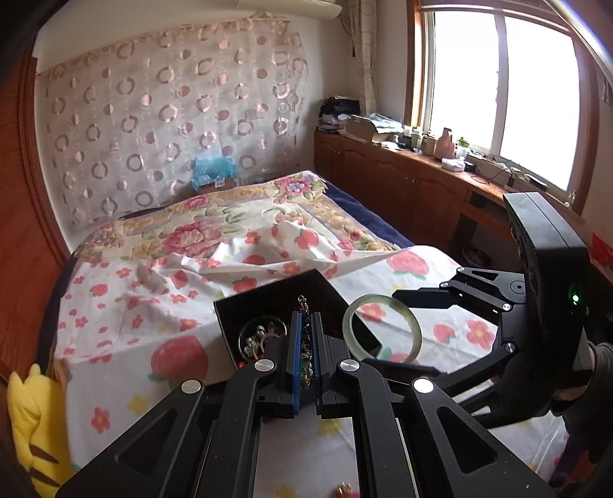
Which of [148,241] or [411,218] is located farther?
[411,218]

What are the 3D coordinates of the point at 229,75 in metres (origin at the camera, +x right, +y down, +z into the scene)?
(-0.600, -1.448, 1.346)

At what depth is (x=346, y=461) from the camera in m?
0.156

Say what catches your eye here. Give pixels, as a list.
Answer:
- yellow plush toy (27, 414)
- bangle (416, 330)
- small gold earring (344, 490)

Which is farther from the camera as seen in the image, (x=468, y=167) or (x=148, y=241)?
(x=468, y=167)

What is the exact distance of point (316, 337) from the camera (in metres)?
0.103

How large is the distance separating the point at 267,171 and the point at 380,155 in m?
1.005

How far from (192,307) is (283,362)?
566 mm

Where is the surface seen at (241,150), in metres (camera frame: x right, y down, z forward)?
(-0.547, -0.932, 1.795)

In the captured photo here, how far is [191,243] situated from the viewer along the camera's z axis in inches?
35.37

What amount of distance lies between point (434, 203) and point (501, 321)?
1348 mm

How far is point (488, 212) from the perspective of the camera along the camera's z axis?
970 millimetres

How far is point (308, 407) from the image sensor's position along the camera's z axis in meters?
0.202

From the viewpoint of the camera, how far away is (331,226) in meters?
1.012

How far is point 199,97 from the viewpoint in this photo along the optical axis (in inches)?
53.45

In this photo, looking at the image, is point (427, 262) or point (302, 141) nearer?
point (427, 262)

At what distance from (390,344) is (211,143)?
1.953 metres

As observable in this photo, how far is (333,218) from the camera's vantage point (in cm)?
106.9
